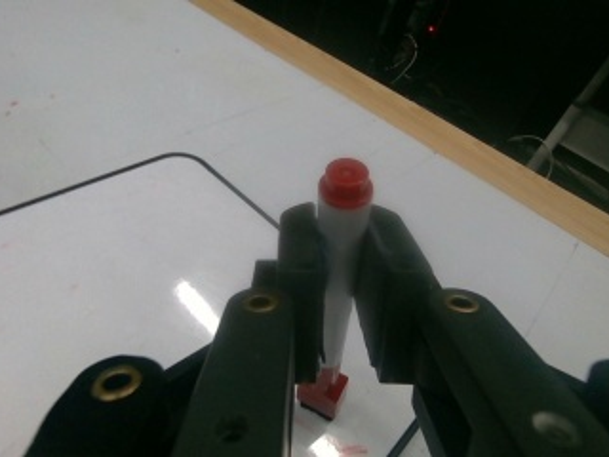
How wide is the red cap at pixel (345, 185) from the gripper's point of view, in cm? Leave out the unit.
1.1
